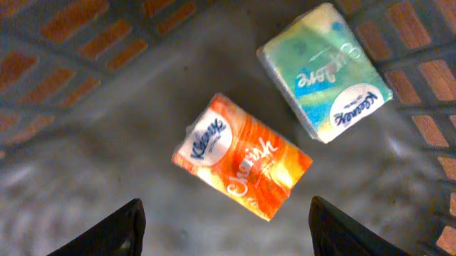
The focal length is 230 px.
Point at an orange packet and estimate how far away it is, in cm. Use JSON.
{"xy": [233, 153], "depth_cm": 13.7}
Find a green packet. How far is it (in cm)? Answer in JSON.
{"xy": [330, 82], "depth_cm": 14.0}
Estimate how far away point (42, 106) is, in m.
0.123
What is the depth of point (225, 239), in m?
0.175
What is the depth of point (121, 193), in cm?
16.8
